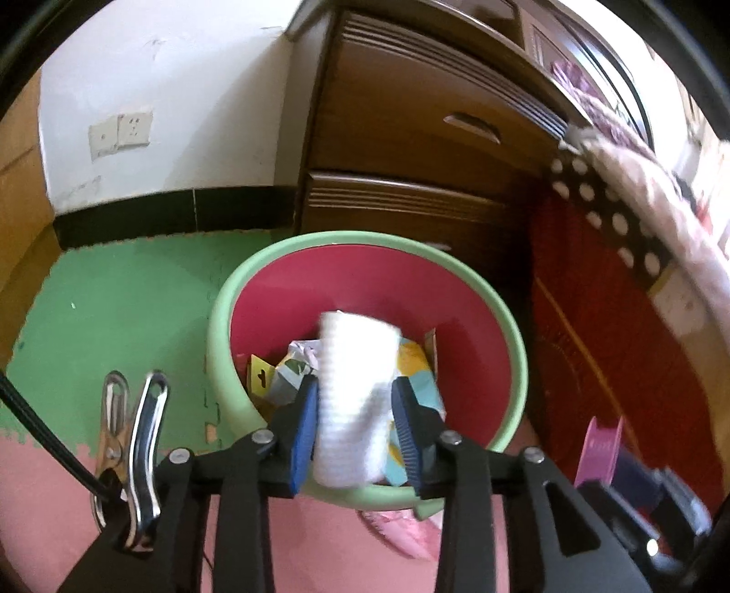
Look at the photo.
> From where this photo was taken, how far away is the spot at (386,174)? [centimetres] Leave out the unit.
30
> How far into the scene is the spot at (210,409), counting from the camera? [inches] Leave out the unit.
14
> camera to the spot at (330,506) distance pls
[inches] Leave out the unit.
12
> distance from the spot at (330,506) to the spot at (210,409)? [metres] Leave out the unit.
0.22
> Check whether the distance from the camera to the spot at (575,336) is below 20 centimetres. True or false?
false
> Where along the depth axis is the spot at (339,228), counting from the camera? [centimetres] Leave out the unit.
34
